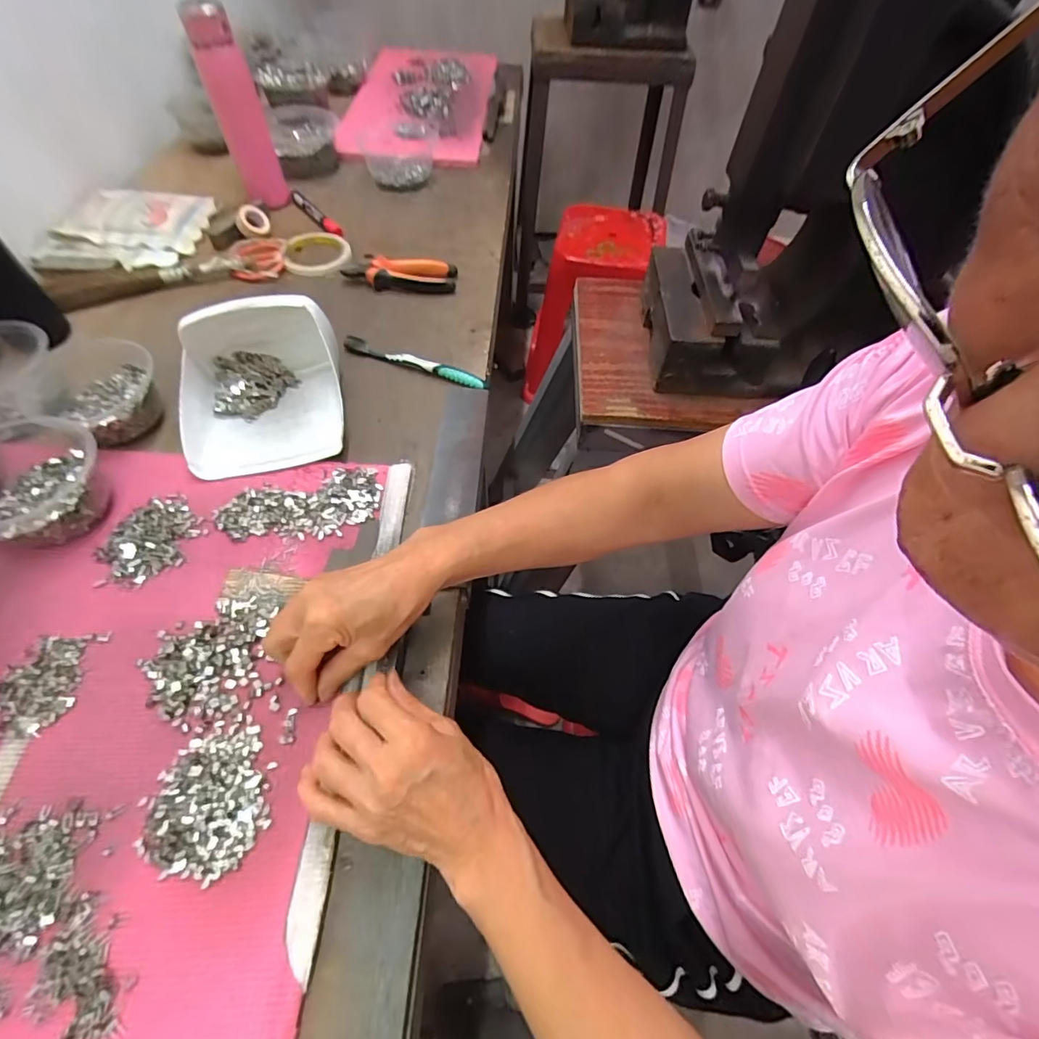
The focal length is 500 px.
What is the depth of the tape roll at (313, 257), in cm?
70.6
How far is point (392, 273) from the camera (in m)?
0.669
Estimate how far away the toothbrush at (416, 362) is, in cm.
58.1
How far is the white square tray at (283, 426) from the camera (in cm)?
49.6
